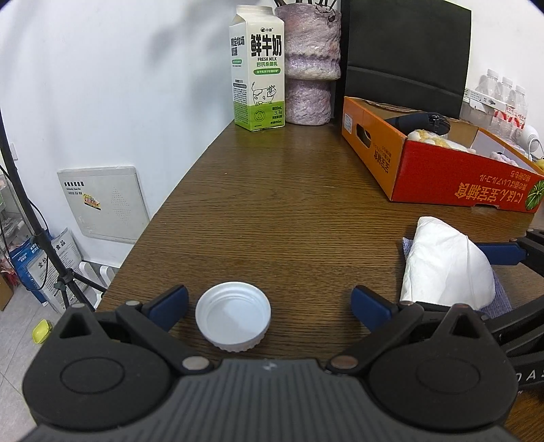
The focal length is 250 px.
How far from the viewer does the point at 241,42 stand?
337 millimetres

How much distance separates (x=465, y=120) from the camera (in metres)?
0.402

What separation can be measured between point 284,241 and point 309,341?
0.088 metres

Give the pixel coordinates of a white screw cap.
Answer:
[233,316]

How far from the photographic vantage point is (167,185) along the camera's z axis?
2.392 feet

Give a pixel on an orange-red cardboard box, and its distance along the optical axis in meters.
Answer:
(425, 180), 0.230 meters

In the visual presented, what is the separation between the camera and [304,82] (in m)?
0.415

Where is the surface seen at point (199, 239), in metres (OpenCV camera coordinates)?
(-0.059, 0.010, 0.206)

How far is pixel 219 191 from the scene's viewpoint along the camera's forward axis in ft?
0.870

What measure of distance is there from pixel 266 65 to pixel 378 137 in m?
0.237

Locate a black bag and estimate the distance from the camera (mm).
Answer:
(408,51), 338 mm

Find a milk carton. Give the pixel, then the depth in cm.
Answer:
[258,68], 36.2 cm

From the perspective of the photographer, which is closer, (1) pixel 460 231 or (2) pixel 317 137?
(1) pixel 460 231

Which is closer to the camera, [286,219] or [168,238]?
[168,238]

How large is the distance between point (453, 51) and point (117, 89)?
2.712 ft

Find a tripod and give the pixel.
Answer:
(41,238)

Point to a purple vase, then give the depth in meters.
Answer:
[311,65], 0.378 meters

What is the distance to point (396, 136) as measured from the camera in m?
0.220

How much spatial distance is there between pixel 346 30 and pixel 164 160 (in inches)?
23.02

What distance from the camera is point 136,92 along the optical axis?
1.804 ft

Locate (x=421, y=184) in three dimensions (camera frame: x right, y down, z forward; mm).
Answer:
(160, -46, 234)

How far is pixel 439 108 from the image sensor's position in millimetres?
387

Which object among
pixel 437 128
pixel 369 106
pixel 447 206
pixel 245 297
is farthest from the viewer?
pixel 369 106
